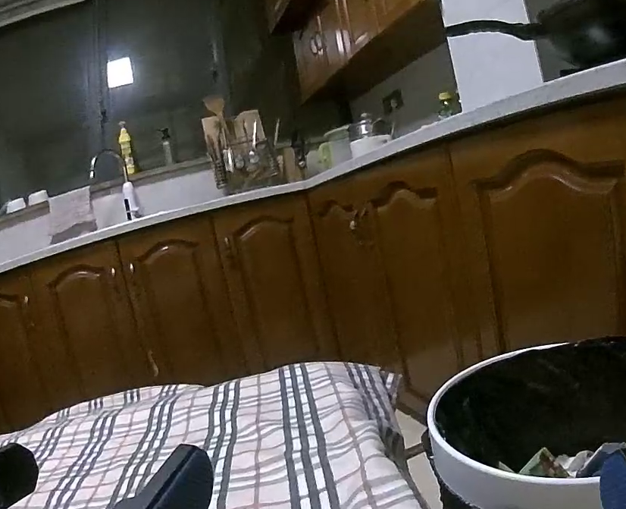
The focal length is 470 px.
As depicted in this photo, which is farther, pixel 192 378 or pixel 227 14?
pixel 227 14

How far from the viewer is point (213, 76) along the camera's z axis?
91.84 inches

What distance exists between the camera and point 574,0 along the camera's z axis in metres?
0.656

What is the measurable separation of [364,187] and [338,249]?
0.325 meters

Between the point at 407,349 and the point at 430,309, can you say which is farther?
the point at 407,349

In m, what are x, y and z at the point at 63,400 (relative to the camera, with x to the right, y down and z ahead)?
(-0.928, 0.481, 1.462)

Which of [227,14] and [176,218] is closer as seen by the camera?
[176,218]

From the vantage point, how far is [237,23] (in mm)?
2376

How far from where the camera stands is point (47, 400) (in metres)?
1.443

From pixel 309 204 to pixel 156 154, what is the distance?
0.919 meters

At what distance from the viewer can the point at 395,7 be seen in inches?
54.60

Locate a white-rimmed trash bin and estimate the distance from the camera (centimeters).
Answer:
[575, 494], 17.4 centimeters

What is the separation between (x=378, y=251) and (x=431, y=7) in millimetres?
791

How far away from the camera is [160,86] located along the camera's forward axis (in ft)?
7.415

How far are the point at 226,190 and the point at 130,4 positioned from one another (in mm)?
1317

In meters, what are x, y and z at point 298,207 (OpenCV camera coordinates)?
(-0.054, -0.174, 1.734)

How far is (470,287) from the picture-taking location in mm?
895

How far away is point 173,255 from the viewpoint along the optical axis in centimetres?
160.6
